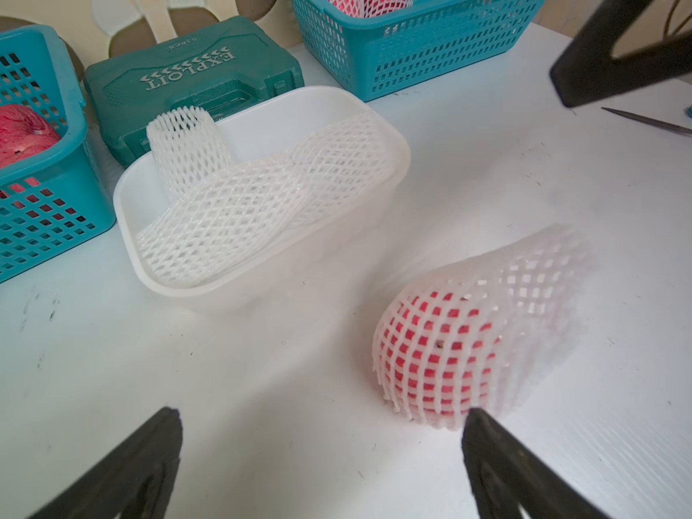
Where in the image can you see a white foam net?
[492, 314]

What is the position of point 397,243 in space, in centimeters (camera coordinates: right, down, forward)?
(4.9, -1.5, 28.6)

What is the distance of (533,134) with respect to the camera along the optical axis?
0.37 meters

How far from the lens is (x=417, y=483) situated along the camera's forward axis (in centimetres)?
19.3

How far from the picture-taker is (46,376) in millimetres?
215

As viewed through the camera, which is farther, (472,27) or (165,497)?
(472,27)

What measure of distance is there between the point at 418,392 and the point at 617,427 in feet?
0.51

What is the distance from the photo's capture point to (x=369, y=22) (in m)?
0.30

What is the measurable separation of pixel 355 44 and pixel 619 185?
31.6 cm

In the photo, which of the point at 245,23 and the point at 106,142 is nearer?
the point at 106,142

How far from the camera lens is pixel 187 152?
23.1cm

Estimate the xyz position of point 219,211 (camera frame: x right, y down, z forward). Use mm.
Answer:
(-99, -35, 217)

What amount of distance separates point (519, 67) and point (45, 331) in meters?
0.65

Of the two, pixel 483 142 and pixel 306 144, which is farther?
pixel 483 142

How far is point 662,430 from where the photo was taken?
0.21 meters

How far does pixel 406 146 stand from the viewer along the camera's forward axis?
0.26 meters

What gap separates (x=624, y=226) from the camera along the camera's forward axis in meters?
0.30

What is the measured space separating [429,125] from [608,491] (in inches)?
13.95
